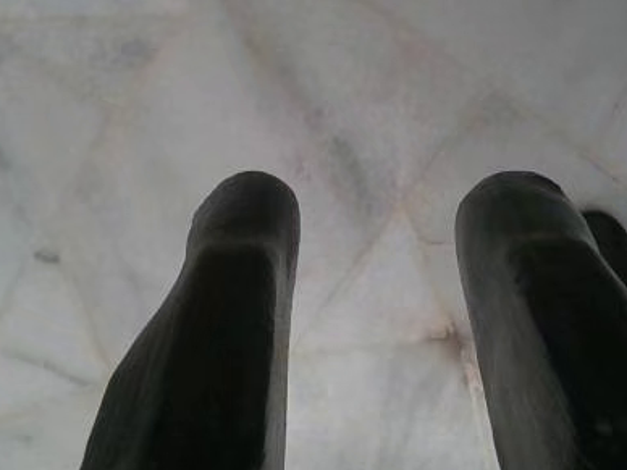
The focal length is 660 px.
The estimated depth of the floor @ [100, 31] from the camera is 67.9 cm.
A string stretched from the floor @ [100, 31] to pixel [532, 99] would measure 43.6 cm.
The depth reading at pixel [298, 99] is 63.9 cm.
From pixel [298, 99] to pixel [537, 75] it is 22.3 cm.
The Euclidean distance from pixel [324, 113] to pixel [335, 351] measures 23.4 cm.
